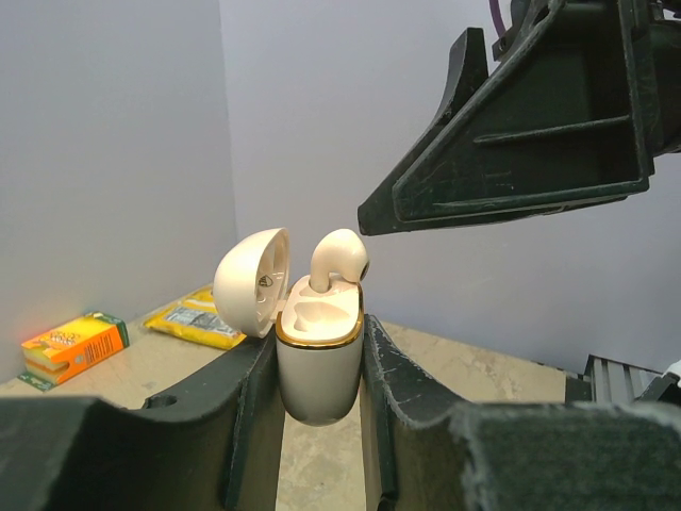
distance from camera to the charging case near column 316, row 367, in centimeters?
~9.9 cm
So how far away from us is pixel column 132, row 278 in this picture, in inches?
~28.8 in
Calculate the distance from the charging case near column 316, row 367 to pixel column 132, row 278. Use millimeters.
~735 mm
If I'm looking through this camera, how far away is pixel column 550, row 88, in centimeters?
~14.1 cm
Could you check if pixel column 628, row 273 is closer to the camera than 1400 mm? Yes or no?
yes
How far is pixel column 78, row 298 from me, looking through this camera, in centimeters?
~65.1 cm
